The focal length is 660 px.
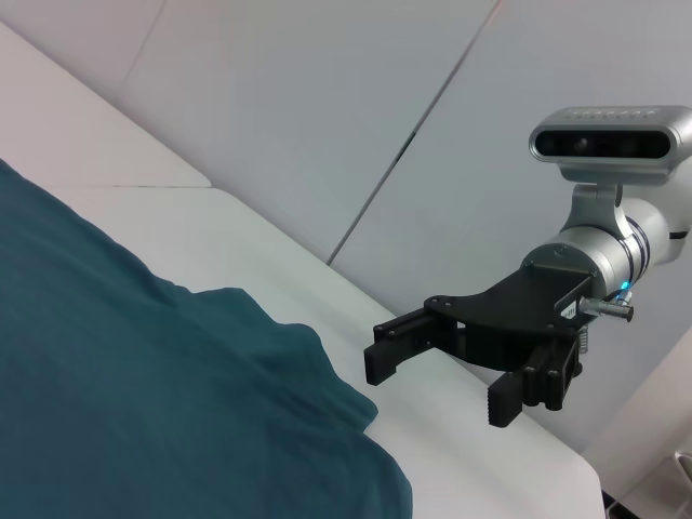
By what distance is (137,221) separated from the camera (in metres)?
0.62

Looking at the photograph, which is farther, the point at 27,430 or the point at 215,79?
the point at 215,79

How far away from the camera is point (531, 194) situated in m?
0.77

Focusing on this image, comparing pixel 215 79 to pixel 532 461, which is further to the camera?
pixel 215 79

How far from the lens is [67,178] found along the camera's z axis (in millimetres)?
616

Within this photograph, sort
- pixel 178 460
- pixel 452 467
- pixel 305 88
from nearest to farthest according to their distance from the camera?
1. pixel 178 460
2. pixel 452 467
3. pixel 305 88

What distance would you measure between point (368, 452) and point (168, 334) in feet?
0.54

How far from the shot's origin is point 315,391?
50.6 centimetres

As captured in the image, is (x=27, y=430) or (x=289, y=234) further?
(x=289, y=234)

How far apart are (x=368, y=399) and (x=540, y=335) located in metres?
0.21

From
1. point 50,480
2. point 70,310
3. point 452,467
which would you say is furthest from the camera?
point 452,467

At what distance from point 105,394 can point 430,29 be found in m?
0.59

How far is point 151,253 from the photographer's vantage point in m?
0.58

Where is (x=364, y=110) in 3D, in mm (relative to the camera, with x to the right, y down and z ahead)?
(32, -191, 818)

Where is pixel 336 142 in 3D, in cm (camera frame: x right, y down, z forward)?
(-0.3, -15.5, 83.5)

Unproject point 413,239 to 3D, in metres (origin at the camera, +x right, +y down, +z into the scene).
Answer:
(0.093, -0.031, 0.820)

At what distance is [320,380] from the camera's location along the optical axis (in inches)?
20.69

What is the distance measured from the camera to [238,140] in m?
0.88

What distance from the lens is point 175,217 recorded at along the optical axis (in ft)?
2.26

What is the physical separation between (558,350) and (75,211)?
1.353 ft

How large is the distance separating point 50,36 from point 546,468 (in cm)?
85.0

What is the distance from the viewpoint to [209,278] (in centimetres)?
60.3

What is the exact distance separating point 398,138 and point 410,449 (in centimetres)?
40.8
